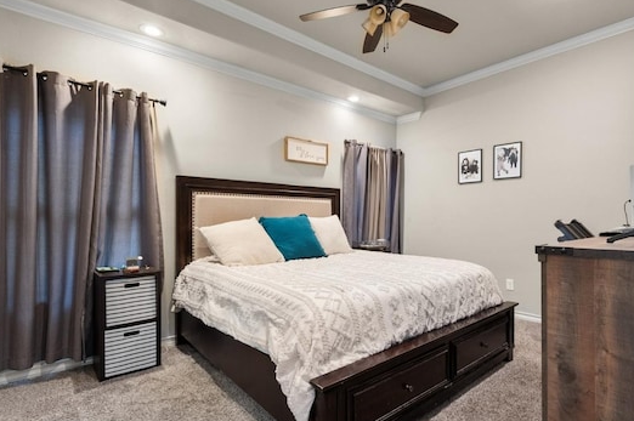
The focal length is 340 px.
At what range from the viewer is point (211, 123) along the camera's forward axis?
3415 mm

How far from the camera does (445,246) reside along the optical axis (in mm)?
4423

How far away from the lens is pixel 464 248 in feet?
13.8

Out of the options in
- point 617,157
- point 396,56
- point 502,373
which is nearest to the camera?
point 502,373

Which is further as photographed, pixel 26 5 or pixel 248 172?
pixel 248 172

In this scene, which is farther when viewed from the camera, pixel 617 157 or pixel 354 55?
pixel 354 55

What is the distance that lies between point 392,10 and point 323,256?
207 centimetres

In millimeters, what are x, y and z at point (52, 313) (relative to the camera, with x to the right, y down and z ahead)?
(-1816, 717, 2442)

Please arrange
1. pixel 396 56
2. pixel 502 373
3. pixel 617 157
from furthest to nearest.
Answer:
pixel 396 56
pixel 617 157
pixel 502 373

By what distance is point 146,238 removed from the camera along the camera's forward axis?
285cm

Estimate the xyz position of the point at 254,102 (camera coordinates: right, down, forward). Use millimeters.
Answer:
(-650, -1131, 3706)

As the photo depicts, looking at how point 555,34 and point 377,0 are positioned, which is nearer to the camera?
point 377,0

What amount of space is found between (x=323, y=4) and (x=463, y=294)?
259cm

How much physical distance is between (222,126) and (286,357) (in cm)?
258

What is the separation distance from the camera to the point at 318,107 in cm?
424

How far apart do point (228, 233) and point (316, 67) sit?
6.46ft

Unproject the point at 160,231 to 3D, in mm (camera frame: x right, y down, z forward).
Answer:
(-1295, 178, 2933)

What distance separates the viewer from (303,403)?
144 centimetres

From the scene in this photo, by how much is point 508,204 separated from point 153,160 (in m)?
3.64

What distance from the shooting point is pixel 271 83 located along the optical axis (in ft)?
12.5

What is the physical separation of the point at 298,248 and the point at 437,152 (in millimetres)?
2544

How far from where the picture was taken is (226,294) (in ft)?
7.17

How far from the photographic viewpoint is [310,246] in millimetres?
3213
